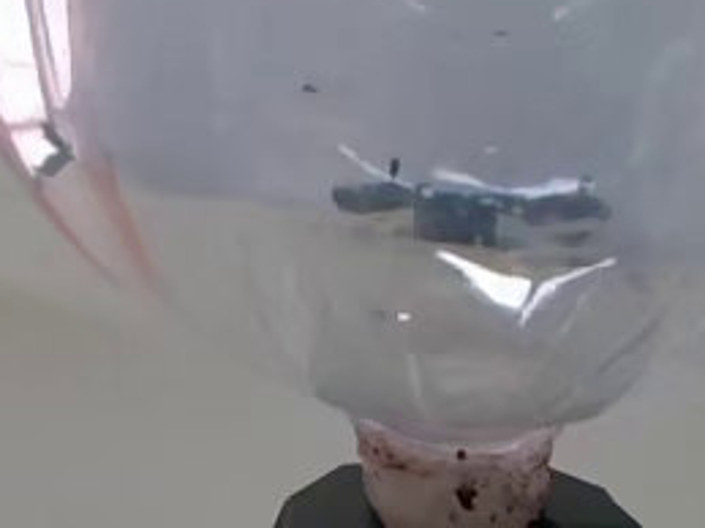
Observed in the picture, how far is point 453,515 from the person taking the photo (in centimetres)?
7.4

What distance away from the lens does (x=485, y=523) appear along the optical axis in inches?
2.94

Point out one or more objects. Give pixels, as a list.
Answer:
- wine glass (420, 102)

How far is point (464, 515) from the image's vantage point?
0.244 ft

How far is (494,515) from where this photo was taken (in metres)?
0.075

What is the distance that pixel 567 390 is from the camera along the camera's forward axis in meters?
0.068

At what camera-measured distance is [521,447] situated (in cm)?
7.4
